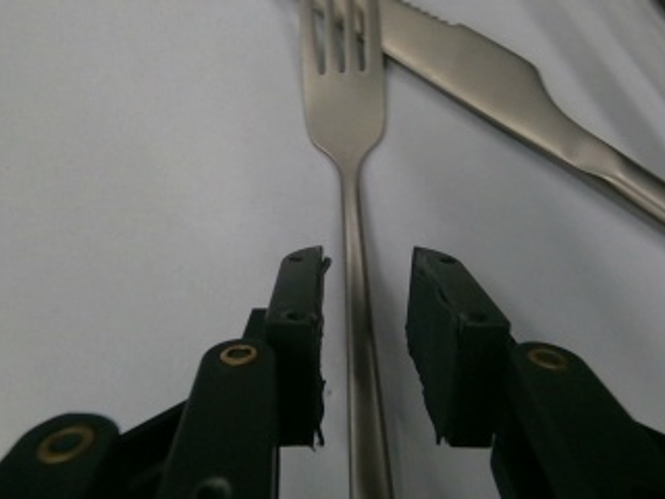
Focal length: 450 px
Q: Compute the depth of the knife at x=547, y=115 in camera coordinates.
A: around 12.8 cm
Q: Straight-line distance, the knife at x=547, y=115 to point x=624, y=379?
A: around 7.4 cm
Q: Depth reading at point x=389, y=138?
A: around 13.0 cm
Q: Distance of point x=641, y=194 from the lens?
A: around 12.5 cm
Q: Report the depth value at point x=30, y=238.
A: around 13.0 cm
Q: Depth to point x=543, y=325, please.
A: around 12.3 cm
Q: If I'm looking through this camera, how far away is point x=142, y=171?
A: around 13.1 cm
